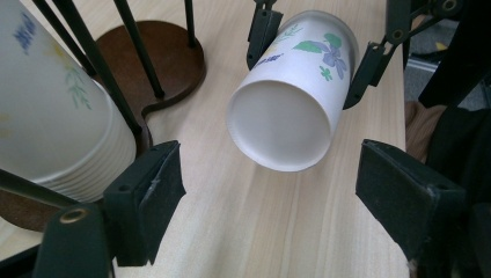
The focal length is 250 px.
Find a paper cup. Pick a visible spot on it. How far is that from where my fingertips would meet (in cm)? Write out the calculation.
Where the fingertips would meet: pixel (267, 155), depth ~ 11.4 cm
Paper cup: pixel (287, 101), depth ~ 11.1 cm
Ahead = object depth - fingertip depth = 11.1 - 11.4 = -0.3 cm
Right of the fingertips ~ 0.9 cm
Down from the fingertips ~ -2.4 cm
Straight-line distance = sqrt(ahead**2 + right**2 + down**2) = sqrt((-0.3)**2 + 0.9**2 + (-2.4)**2) = 2.6 cm
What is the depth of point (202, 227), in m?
0.173
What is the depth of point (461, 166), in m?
0.251
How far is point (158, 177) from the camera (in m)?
0.076
